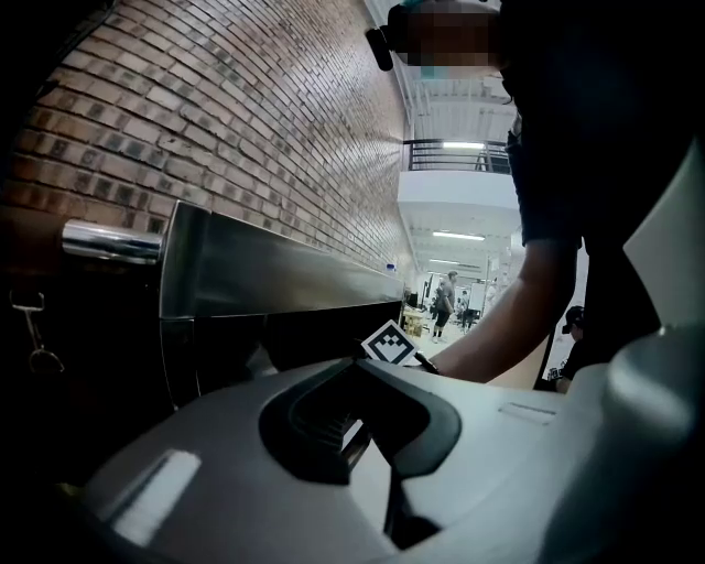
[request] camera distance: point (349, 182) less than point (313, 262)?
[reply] no
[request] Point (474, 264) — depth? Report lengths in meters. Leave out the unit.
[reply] 4.08
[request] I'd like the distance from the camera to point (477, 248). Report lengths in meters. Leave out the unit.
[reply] 3.80
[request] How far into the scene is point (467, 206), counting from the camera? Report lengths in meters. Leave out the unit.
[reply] 2.23
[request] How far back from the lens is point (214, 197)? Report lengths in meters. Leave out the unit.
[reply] 0.41
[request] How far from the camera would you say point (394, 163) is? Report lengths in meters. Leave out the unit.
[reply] 2.32
